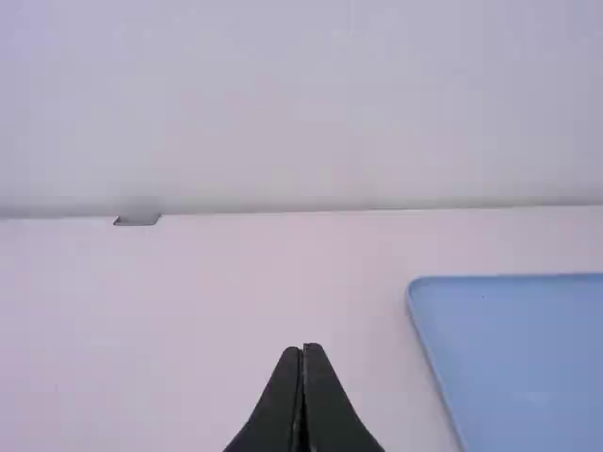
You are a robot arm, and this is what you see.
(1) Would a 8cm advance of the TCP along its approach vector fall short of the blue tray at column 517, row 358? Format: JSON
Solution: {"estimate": true}
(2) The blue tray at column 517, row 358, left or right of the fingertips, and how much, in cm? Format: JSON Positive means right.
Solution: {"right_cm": 19.1}
